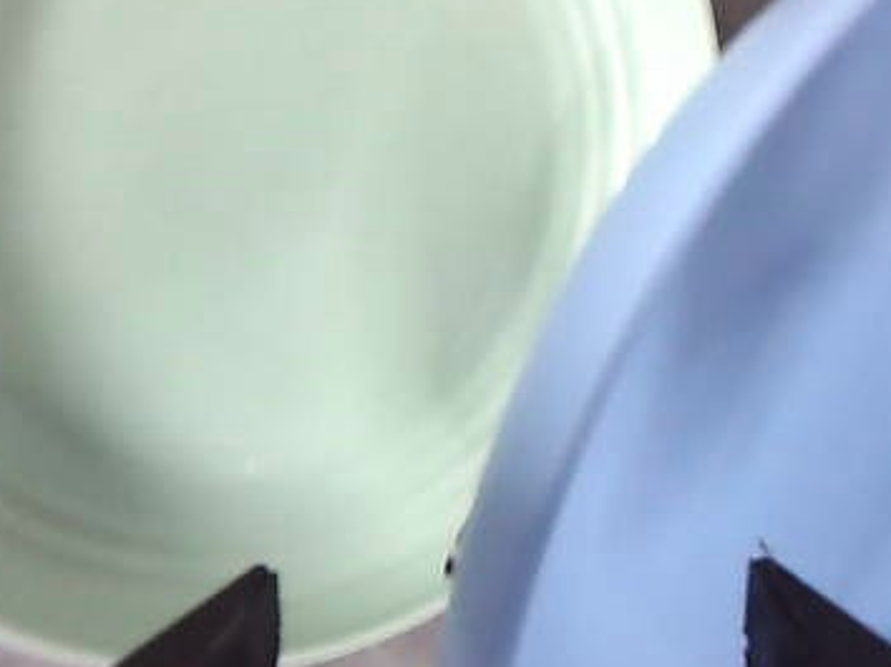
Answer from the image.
Q: 7 centimetres forward along the gripper axis — would that still leave it short of the green plate at <162, 157>?
A: Yes
Q: Tell me whether the green plate at <162, 157> is left or right of the end effector.
A: Left
Q: Please tell me how far I should go up or down in the gripper frame to center on the green plate at <162, 157>. I need it in centimetres. Roughly is fine. Write numbers in words.
A: Up two centimetres
